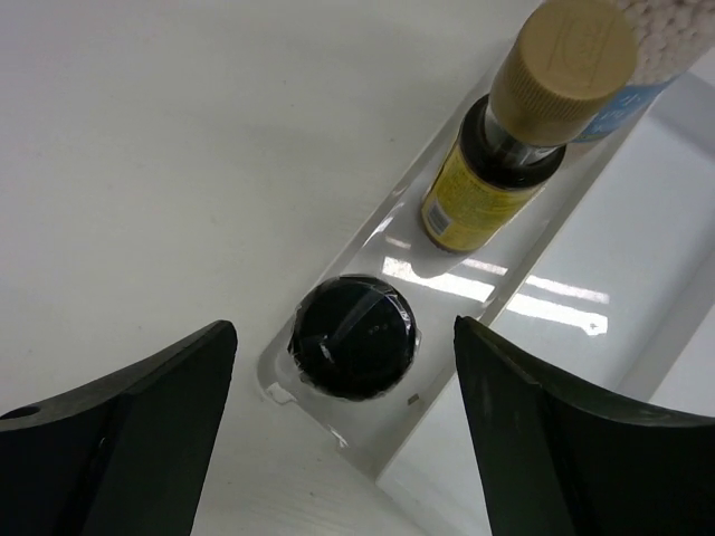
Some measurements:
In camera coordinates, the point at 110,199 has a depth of 26.1 centimetres.
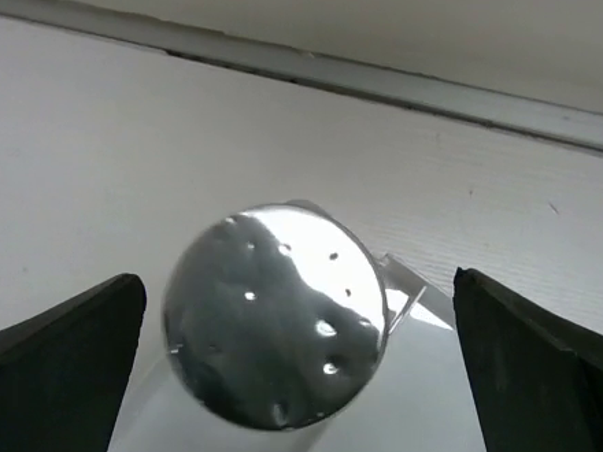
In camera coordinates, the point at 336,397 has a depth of 13.3 centimetres.
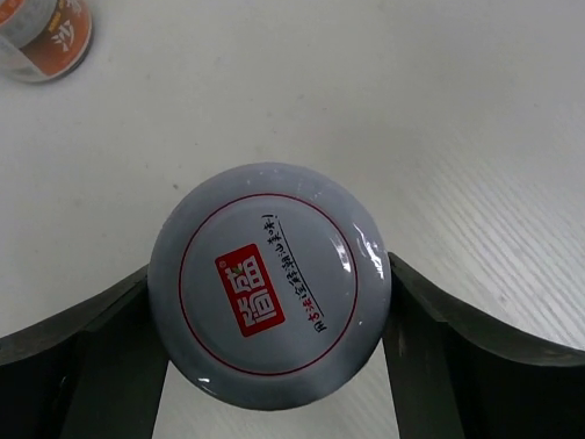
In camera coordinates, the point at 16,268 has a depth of 24.8 centimetres.
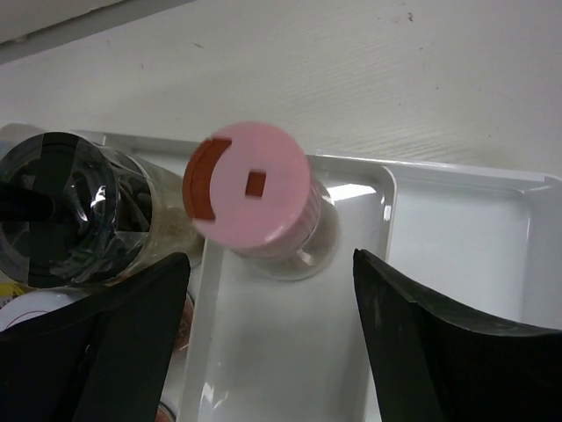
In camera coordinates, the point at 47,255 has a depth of 13.1 centimetres.
